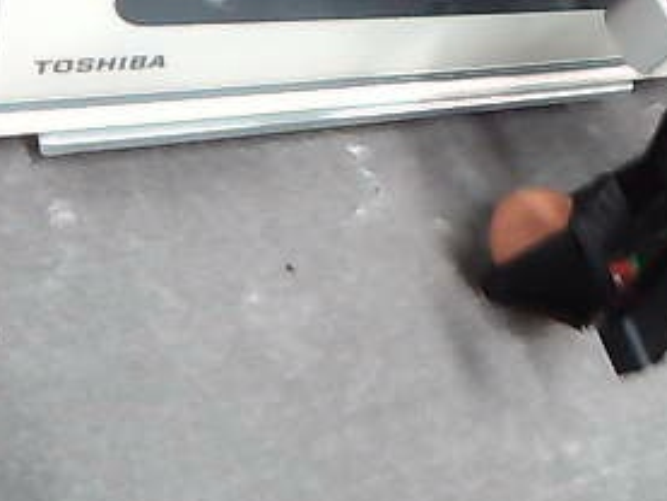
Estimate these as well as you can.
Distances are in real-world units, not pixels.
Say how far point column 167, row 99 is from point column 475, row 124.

158 mm

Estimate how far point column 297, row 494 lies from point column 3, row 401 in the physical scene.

94 mm

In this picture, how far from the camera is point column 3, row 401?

332 mm

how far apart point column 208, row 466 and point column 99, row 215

96 mm

